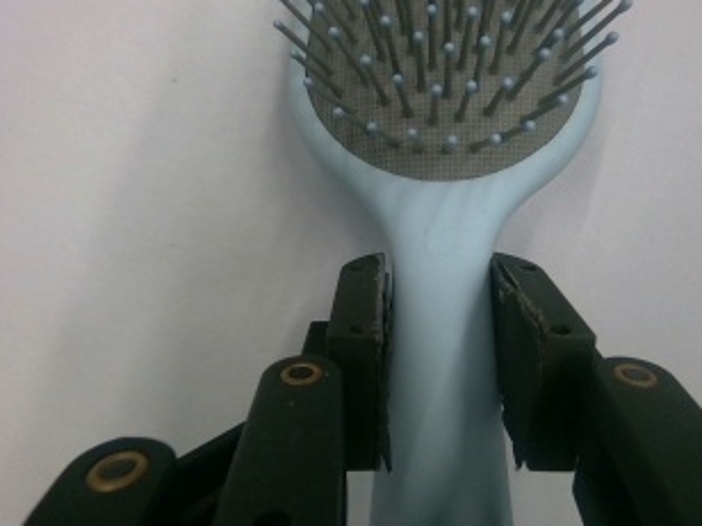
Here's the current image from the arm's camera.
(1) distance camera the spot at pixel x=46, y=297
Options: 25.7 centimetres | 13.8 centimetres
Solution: 13.8 centimetres
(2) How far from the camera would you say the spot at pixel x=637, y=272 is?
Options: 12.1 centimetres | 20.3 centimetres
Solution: 12.1 centimetres
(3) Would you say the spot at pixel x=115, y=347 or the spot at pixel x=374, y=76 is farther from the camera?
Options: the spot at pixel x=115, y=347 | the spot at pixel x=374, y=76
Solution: the spot at pixel x=115, y=347
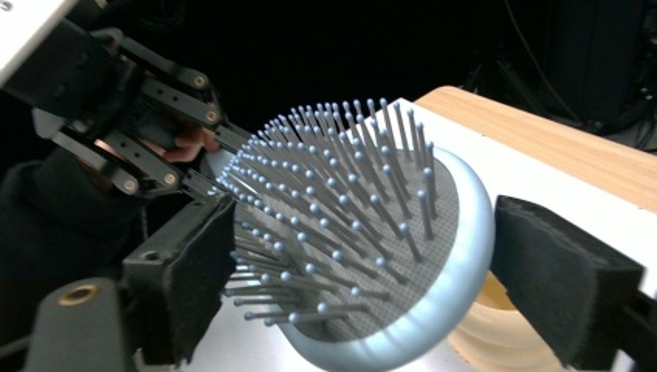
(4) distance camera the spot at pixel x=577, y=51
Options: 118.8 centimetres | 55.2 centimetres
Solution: 118.8 centimetres
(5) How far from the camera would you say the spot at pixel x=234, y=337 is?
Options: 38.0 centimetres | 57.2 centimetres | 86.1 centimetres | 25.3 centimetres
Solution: 38.0 centimetres
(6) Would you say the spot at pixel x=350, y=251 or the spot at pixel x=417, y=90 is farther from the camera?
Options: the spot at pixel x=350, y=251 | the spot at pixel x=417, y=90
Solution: the spot at pixel x=417, y=90
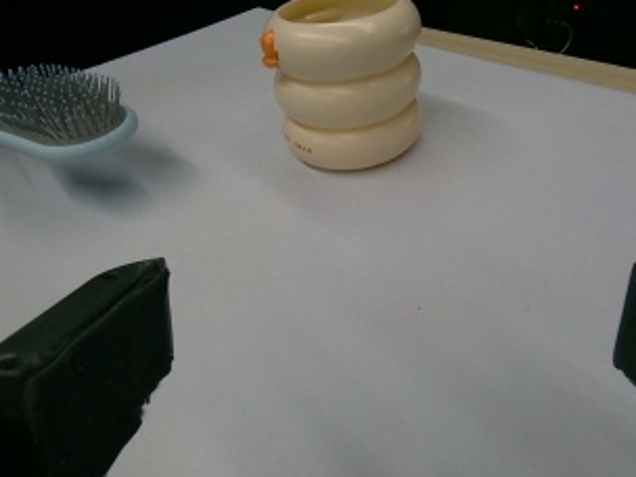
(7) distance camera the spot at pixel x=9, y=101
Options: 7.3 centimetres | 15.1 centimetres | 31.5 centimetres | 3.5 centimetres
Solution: 31.5 centimetres
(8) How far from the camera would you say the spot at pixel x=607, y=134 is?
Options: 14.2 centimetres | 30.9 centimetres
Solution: 30.9 centimetres
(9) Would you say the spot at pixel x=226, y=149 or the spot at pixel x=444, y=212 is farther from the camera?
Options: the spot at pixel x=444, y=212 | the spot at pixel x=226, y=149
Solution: the spot at pixel x=226, y=149
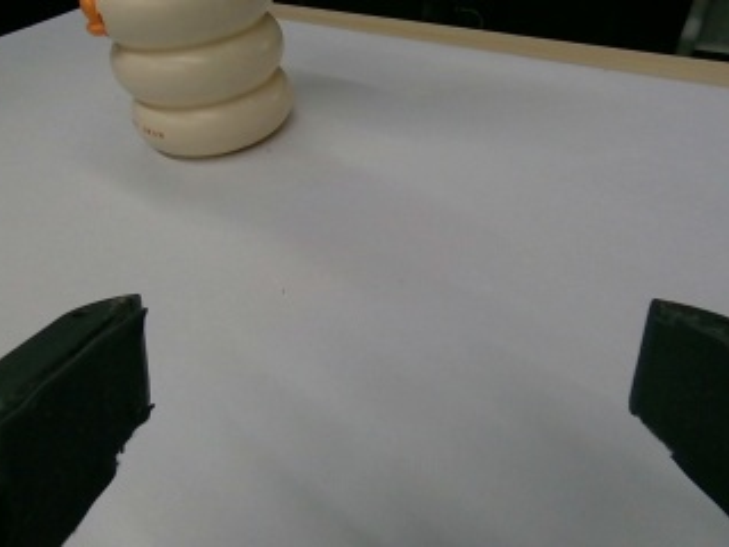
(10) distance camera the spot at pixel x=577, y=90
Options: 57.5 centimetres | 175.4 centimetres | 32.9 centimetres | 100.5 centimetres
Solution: 32.9 centimetres
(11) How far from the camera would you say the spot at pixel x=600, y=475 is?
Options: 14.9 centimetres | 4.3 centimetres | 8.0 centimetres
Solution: 14.9 centimetres
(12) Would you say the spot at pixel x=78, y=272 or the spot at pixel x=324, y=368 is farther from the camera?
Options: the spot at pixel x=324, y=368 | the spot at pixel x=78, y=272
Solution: the spot at pixel x=78, y=272
